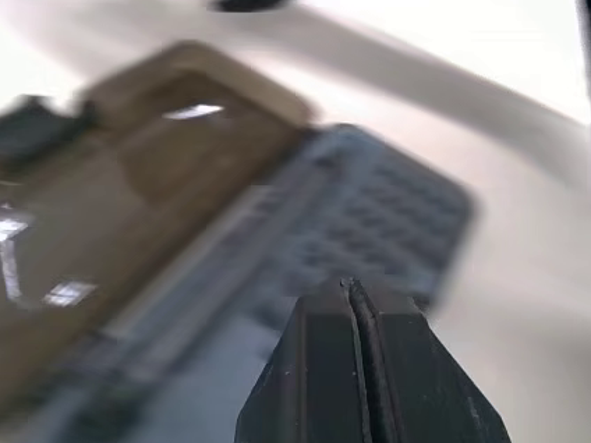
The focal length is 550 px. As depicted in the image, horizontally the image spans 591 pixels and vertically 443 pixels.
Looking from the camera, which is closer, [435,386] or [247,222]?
[435,386]

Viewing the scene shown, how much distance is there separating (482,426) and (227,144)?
7.87 inches

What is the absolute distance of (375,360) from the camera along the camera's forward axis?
0.068m

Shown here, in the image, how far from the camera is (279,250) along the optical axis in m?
0.209

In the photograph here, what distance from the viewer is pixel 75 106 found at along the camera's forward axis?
239mm

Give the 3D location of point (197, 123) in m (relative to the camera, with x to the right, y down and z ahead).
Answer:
(-0.044, -0.044, 0.251)

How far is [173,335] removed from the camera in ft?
0.562

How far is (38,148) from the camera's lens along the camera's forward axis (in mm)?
211

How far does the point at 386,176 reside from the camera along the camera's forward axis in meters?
0.258

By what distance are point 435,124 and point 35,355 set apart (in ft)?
0.780

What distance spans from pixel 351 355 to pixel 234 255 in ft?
0.447

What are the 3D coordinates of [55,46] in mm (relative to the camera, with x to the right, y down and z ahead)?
(-119, -86, 275)

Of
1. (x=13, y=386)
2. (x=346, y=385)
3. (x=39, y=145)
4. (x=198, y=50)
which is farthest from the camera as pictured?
(x=198, y=50)

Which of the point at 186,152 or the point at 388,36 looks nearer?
the point at 186,152

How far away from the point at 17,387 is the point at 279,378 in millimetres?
114

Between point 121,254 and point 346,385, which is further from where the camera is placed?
point 121,254

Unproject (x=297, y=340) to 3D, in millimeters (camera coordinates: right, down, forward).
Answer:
(0, 16, 71)

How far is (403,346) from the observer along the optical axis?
0.070 metres

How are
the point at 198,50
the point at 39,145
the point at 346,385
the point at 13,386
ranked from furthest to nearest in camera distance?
1. the point at 198,50
2. the point at 39,145
3. the point at 13,386
4. the point at 346,385

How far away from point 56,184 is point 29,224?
21mm

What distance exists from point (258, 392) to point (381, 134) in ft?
0.774

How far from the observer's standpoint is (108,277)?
0.180 metres

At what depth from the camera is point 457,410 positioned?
2.47 inches
